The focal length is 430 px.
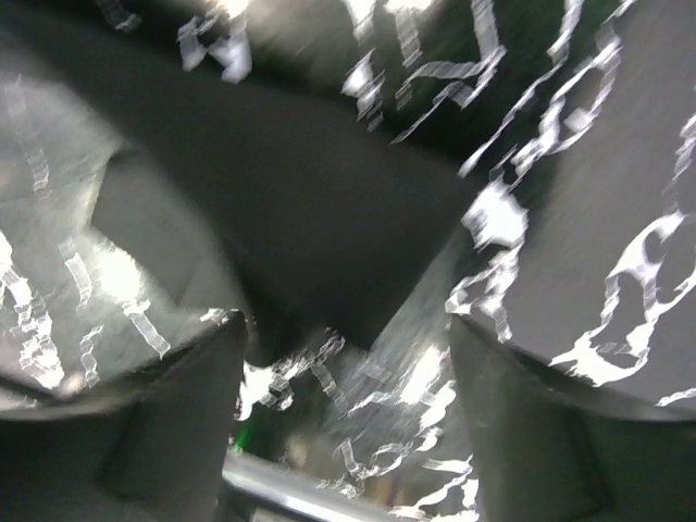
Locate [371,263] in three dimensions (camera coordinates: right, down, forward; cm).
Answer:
(0.6, -0.1, 14.2)

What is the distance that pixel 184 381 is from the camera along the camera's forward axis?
9.4 centimetres

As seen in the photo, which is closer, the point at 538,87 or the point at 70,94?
the point at 538,87

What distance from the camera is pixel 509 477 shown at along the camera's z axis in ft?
0.309

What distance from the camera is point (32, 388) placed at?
0.299m

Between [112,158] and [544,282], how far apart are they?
157 mm

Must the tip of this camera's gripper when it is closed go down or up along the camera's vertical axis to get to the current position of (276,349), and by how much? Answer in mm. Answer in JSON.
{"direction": "down", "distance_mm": 20}

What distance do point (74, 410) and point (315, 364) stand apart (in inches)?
5.45

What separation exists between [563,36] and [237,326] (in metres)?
0.119

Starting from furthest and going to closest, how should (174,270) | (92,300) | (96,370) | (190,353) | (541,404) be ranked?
(96,370), (92,300), (174,270), (190,353), (541,404)

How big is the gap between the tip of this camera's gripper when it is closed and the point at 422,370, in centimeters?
5.5

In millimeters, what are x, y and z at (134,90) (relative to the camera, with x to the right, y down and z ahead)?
(-67, -54, 130)

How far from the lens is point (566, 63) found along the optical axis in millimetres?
102

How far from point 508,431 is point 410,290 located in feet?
0.227

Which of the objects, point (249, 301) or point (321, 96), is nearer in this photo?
point (321, 96)

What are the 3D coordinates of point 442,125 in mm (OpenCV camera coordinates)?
(25, -39, 118)

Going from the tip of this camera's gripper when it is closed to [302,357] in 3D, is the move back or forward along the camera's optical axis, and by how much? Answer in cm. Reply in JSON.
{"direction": "forward", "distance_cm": 5.0}

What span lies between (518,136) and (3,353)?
0.328m

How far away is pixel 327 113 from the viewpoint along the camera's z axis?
0.123 metres

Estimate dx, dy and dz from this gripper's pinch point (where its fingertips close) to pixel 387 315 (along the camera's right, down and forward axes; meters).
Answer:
(0.016, 0.000, 0.017)

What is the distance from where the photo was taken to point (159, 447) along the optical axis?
0.081 m

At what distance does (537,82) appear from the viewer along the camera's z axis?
0.106 m

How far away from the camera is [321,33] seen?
110 millimetres

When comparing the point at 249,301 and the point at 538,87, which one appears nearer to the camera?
the point at 538,87

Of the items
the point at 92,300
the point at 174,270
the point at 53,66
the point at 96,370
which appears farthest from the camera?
the point at 96,370

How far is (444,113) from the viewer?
0.116 m

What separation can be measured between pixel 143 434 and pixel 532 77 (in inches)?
4.58
